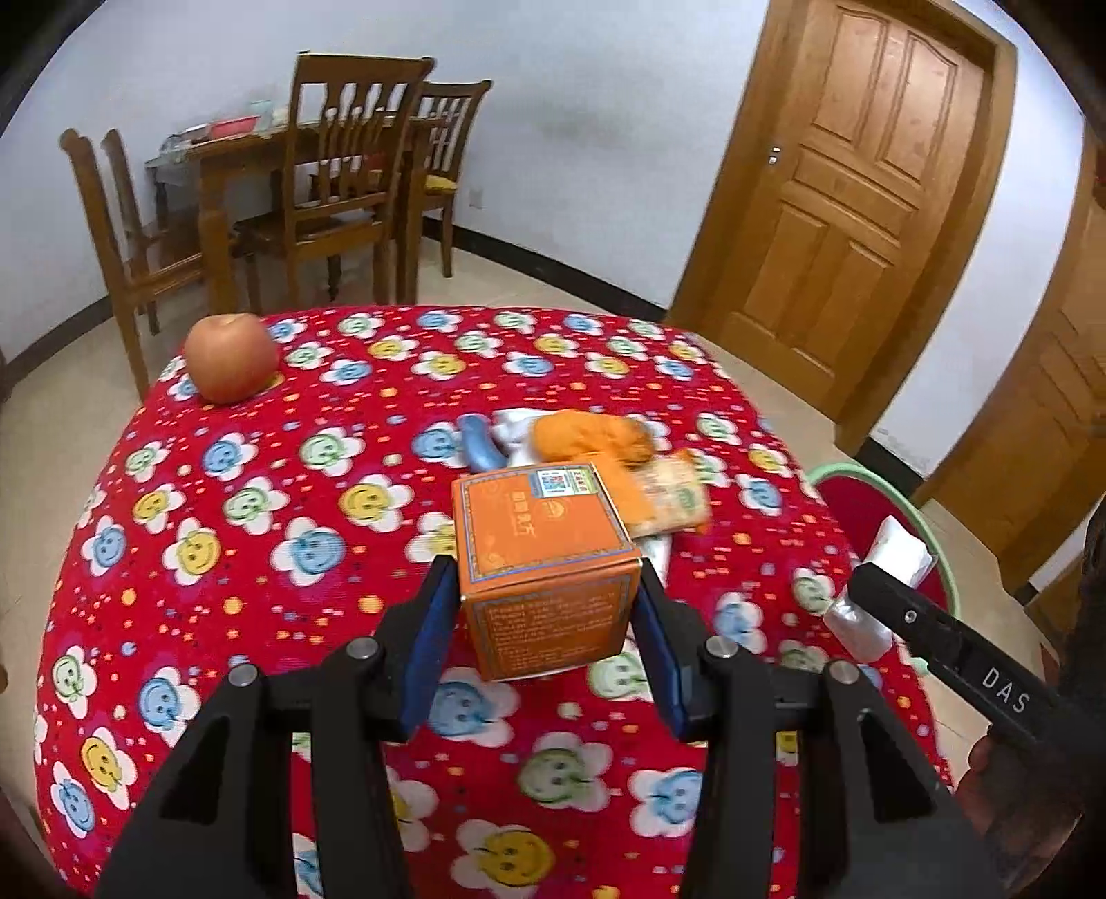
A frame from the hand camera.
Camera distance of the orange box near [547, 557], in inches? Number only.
3.8

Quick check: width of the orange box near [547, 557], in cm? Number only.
4.2

